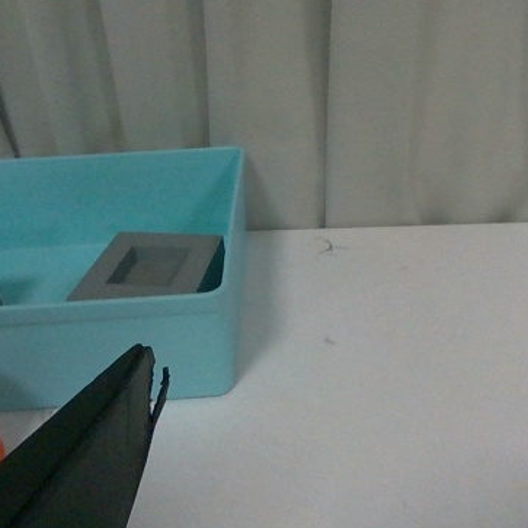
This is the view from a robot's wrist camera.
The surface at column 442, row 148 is 9.3 cm above the table.
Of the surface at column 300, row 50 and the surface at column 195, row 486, the surface at column 195, row 486 is lower.
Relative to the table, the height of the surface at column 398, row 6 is 23.5 cm.
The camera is 33.9 cm above the table.
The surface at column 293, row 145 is 10.0 cm above the table.
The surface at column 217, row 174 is 7.6 cm above the table.
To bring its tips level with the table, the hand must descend 26.8 cm.
